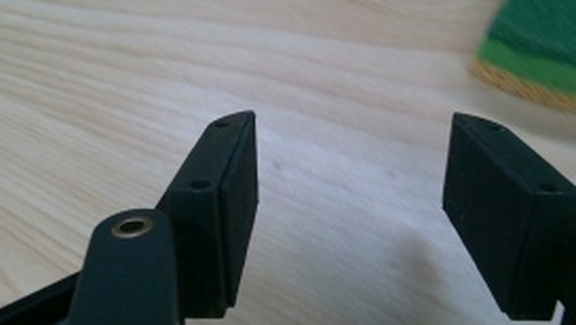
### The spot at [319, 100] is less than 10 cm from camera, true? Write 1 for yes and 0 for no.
0

